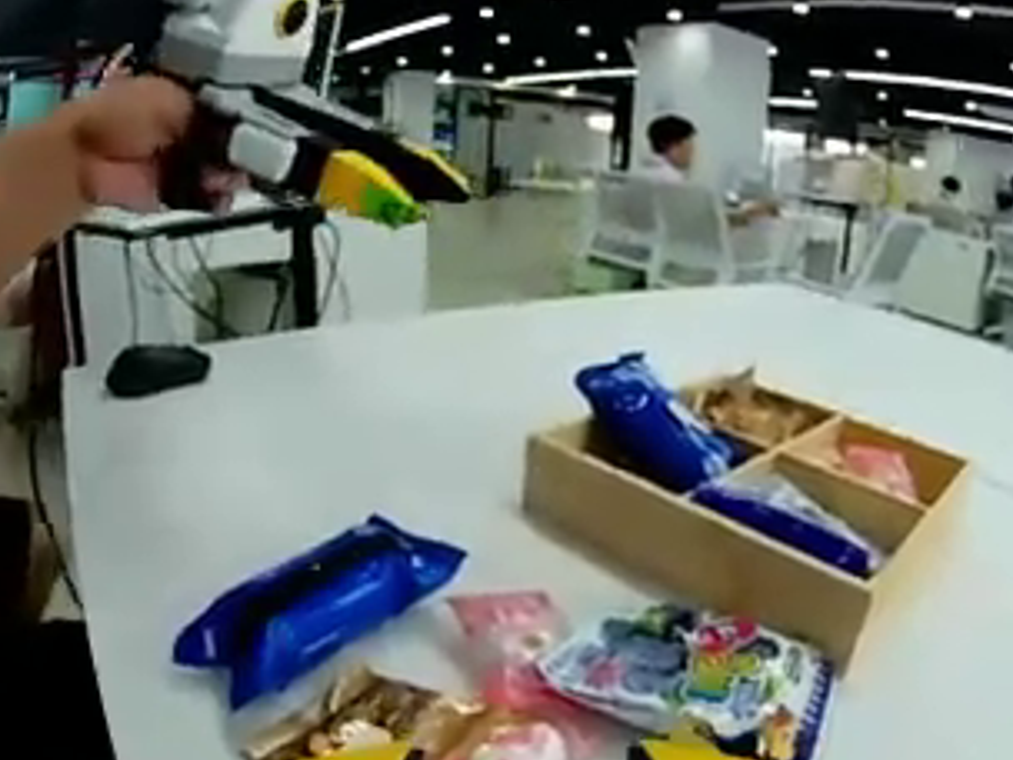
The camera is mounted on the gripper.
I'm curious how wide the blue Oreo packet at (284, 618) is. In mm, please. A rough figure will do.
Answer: 38
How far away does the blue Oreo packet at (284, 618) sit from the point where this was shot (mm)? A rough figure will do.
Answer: 235
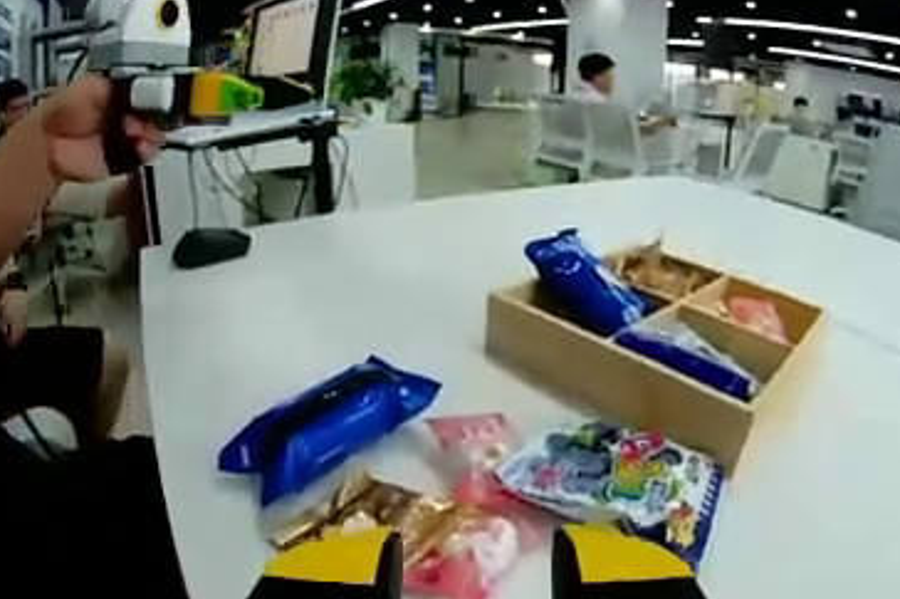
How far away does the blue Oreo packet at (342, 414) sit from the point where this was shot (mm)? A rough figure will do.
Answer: 247
